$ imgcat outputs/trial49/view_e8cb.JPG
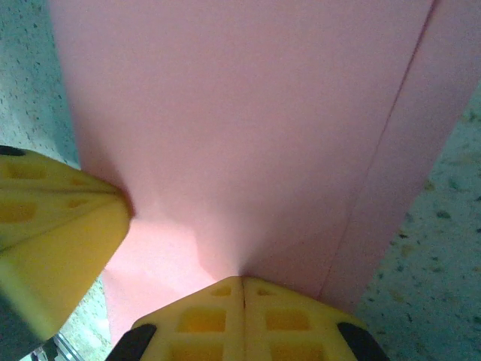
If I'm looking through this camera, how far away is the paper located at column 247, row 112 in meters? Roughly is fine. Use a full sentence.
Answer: Relative to the camera, the paper located at column 247, row 112 sits at a depth of 0.07 meters.
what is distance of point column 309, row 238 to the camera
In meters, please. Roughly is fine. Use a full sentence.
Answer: The picture puts point column 309, row 238 at a depth of 0.07 meters.
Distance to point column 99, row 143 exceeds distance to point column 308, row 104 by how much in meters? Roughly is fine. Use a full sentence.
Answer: Relative to point column 308, row 104, point column 99, row 143 is further back by 0.06 meters.
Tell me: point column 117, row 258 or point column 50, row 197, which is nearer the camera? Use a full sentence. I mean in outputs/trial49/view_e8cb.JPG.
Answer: Point column 117, row 258 and point column 50, row 197 differ in depth, and the closer of them is point column 50, row 197.
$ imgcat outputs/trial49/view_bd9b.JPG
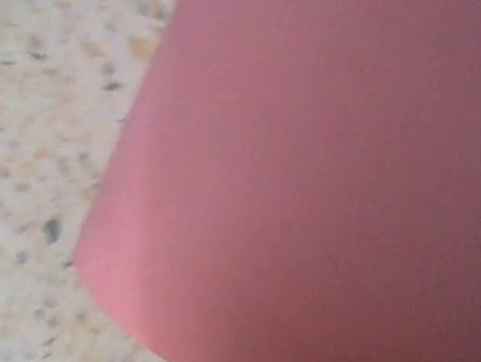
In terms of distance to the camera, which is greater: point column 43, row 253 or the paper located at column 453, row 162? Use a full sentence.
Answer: Of the pair point column 43, row 253 and the paper located at column 453, row 162, the one farther out is point column 43, row 253.
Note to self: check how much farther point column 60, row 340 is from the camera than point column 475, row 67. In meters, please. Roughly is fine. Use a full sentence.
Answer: With point column 475, row 67 set to zero depth, point column 60, row 340 sits at 0.06 meters.
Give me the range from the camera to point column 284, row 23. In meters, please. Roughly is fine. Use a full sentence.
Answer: The distance between the lens and point column 284, row 23 is 0.08 meters.
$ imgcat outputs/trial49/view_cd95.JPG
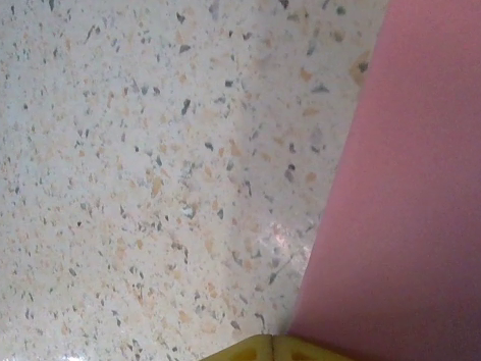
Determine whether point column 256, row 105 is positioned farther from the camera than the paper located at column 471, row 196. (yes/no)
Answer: Yes
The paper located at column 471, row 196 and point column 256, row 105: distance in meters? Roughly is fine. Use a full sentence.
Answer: The Euclidean distance from the paper located at column 471, row 196 to point column 256, row 105 measures 0.05 meters.
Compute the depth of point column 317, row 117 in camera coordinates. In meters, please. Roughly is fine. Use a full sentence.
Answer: From the viewpoint of this photo, point column 317, row 117 is 0.08 meters away.
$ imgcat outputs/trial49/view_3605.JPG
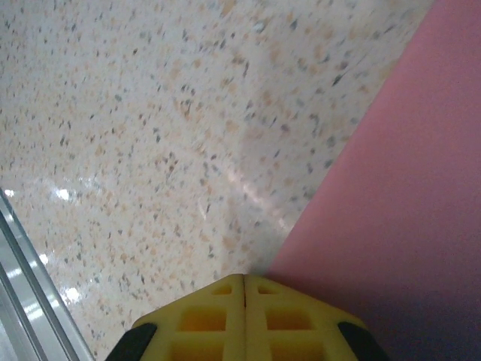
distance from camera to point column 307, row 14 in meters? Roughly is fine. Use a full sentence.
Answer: The depth of point column 307, row 14 is 0.08 meters.
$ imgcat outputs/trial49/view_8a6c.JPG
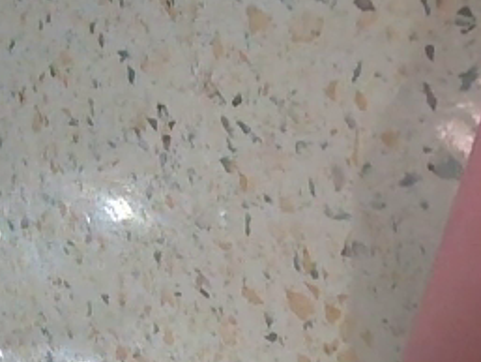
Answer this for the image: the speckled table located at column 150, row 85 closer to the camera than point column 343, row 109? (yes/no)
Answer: No
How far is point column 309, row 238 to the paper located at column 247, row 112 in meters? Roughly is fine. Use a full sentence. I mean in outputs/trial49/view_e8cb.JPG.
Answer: The straight-line distance between point column 309, row 238 and the paper located at column 247, row 112 is 0.03 meters.
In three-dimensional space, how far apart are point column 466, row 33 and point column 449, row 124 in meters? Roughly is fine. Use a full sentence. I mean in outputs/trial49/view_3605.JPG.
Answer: The vector from point column 466, row 33 to point column 449, row 124 has a length of 0.02 meters.
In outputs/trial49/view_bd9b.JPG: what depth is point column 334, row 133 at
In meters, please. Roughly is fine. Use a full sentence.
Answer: The distance between the camera and point column 334, row 133 comes out to 0.08 meters.
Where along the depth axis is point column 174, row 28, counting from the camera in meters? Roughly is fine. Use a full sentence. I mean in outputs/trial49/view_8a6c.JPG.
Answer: The estimated depth of point column 174, row 28 from the camera is 0.11 meters.
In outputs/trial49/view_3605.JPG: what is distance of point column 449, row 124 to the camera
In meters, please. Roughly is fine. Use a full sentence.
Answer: The estimated depth of point column 449, row 124 from the camera is 0.06 meters.
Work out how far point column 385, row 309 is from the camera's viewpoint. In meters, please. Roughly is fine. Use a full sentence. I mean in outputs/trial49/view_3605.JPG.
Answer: The camera is separated from point column 385, row 309 by 0.07 meters.
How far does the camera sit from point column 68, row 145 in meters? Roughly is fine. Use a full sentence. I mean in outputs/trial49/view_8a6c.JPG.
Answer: The range from the camera to point column 68, row 145 is 0.15 meters.
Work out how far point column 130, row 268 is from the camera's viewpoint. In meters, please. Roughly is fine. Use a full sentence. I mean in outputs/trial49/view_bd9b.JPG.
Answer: From the lens, point column 130, row 268 is about 0.09 meters away.
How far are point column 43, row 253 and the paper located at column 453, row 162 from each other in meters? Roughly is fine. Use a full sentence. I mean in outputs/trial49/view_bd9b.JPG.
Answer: In the real scene, point column 43, row 253 and the paper located at column 453, row 162 are separated by 0.08 meters, point to point.
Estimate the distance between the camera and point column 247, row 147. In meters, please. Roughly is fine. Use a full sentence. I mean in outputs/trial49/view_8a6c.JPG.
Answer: The distance from the camera to point column 247, row 147 is 0.10 meters.
